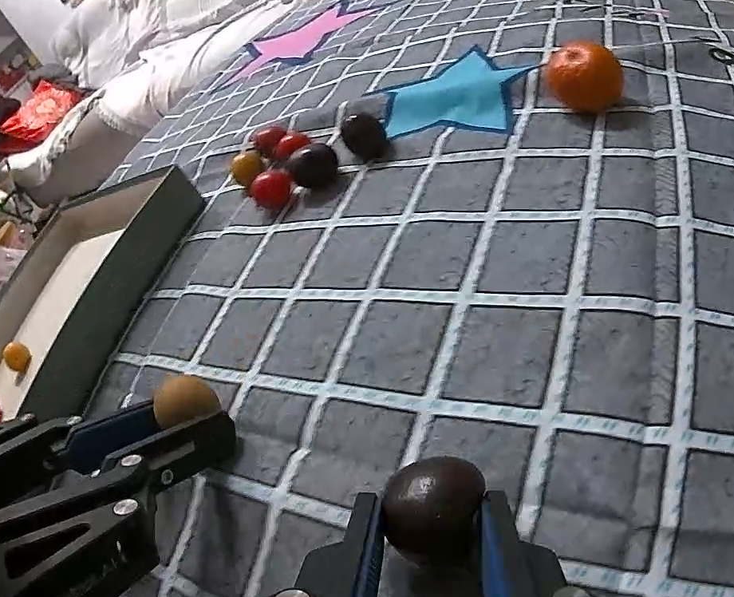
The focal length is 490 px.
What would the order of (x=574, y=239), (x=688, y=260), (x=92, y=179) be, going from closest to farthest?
(x=688, y=260) < (x=574, y=239) < (x=92, y=179)

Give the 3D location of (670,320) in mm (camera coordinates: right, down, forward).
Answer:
(94, 4, 133)

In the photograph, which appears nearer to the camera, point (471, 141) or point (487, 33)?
point (471, 141)

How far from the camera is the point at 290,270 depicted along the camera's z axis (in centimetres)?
22.6

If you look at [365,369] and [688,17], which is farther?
[688,17]

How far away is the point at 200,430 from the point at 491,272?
118 millimetres

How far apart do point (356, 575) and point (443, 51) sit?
34.5 centimetres

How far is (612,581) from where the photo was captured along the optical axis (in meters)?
0.095

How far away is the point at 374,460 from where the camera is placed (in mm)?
147

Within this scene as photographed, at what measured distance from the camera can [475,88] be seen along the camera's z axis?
0.257m

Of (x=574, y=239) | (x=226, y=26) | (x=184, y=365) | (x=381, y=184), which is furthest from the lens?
(x=226, y=26)

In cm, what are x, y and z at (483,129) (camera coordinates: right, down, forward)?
(5.7, -8.9, 23.9)

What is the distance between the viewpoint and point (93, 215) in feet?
1.239

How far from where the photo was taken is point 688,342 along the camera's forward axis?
4.94 inches

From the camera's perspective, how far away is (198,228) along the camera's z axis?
29.8 cm

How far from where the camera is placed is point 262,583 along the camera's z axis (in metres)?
0.135

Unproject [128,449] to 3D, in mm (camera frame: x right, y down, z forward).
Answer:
(-78, 44, 139)

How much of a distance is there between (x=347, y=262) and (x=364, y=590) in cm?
15.2

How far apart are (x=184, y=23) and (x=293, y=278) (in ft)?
6.736

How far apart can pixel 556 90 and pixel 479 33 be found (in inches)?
5.83

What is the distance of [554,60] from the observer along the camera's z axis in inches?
8.36

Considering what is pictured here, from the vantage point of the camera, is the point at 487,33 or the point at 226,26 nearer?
the point at 487,33

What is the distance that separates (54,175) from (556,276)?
8.522 feet
